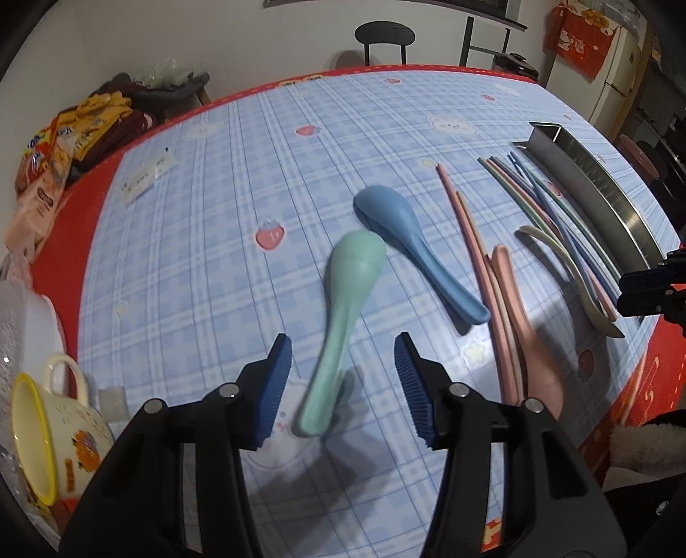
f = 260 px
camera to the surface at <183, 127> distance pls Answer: 327 millimeters
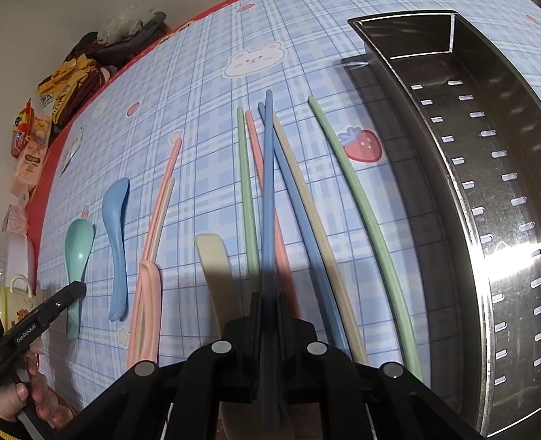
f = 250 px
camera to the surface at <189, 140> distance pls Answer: 205 millimeters
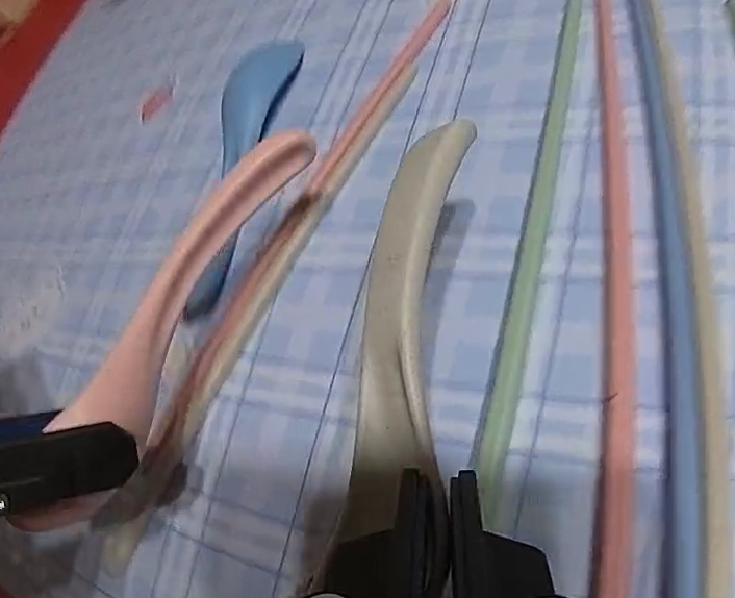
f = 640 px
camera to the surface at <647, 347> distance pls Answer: 155 millimeters
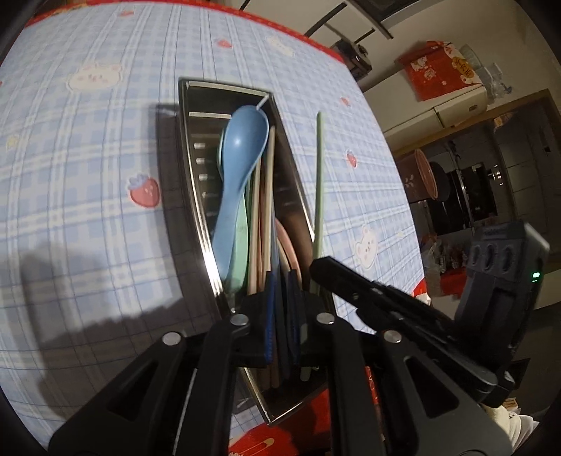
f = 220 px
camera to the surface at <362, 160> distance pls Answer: 346 millimeters
